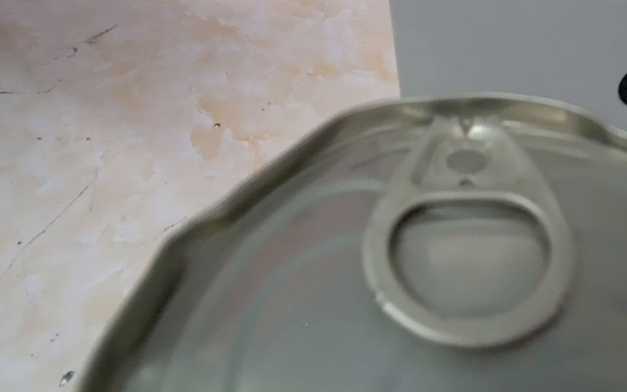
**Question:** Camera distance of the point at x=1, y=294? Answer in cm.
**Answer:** 22.2 centimeters

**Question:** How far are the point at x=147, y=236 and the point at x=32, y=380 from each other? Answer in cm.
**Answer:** 6.0 centimeters

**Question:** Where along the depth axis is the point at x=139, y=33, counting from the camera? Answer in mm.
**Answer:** 351 millimeters

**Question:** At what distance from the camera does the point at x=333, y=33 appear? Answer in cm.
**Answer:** 30.3 centimeters

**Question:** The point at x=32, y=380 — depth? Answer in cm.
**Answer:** 19.1 centimeters

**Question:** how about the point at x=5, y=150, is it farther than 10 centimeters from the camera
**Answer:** yep

